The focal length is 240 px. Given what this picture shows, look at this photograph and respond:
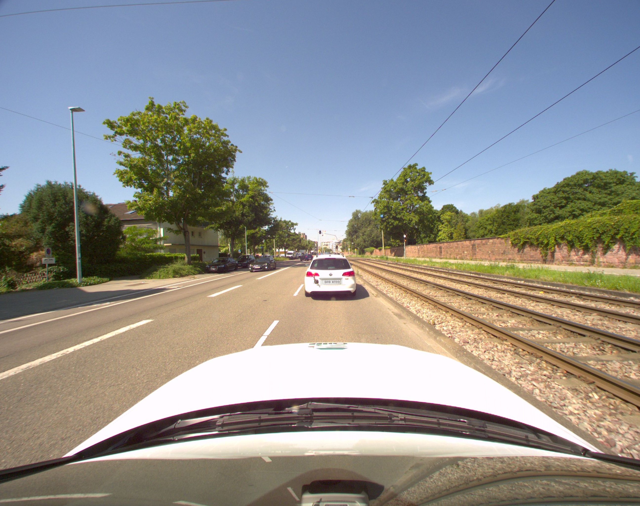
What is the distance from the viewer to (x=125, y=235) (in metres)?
19.3

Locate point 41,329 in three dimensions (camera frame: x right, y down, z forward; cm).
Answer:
(-633, 171, 536)

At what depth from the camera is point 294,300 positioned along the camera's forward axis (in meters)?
7.55

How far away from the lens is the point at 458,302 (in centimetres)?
708

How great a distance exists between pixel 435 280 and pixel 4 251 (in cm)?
2490

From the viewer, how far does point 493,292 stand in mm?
8266

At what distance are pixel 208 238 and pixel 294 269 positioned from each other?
24.6 metres

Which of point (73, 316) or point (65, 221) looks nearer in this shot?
point (73, 316)

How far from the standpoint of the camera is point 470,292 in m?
7.60

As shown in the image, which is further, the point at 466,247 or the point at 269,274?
the point at 466,247

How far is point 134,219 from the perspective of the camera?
30417mm

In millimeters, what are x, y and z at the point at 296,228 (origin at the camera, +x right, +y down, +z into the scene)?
(-8800, -7141, 75672)

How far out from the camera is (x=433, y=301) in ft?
22.6

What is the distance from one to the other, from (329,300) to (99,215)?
18783 mm

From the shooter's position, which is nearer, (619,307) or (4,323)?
(619,307)

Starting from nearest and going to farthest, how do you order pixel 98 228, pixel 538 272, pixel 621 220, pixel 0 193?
pixel 538 272
pixel 621 220
pixel 98 228
pixel 0 193

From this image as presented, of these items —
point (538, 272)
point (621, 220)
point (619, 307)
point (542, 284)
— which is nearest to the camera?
point (619, 307)

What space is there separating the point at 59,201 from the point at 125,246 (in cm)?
763

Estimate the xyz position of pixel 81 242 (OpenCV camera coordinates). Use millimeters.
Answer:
(-15881, -554, 15619)

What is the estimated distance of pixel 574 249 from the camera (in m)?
13.9

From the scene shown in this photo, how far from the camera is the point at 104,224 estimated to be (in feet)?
53.8

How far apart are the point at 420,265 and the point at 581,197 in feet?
180

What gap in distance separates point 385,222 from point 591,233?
30700 millimetres
